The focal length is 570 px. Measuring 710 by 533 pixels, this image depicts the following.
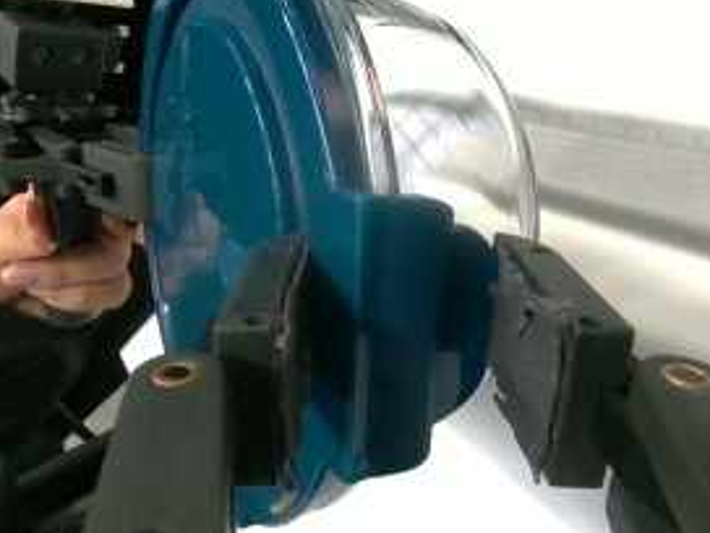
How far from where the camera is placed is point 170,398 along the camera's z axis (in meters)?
0.06

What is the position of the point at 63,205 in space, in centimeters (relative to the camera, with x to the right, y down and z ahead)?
(-12.8, -2.7, 24.6)

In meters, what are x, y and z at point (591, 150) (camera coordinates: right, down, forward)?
(0.170, -0.084, 0.409)

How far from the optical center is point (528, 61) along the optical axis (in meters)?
0.54

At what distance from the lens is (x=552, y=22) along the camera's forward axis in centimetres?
52.3

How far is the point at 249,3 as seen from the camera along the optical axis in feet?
0.36

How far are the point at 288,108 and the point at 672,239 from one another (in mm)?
305

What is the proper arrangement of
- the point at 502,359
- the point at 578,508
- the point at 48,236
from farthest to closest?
the point at 578,508 > the point at 48,236 > the point at 502,359

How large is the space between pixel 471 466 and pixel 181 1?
28.2 cm

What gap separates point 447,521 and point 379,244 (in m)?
0.28

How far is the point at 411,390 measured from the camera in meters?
0.09

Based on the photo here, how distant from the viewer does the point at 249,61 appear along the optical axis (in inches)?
4.57

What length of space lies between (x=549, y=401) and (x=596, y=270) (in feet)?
0.98

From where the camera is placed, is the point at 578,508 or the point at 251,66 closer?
the point at 251,66

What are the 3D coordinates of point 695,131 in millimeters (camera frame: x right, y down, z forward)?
(221, -87, 370)

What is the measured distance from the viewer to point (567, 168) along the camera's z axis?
1.346 ft

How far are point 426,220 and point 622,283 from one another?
0.935ft

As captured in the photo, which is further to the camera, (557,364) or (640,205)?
(640,205)

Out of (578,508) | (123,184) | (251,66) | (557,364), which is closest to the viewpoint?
(557,364)

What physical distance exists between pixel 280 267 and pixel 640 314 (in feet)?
0.94

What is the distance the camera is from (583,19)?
498 mm

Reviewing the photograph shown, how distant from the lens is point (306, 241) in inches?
3.64

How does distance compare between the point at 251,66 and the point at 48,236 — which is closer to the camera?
the point at 251,66
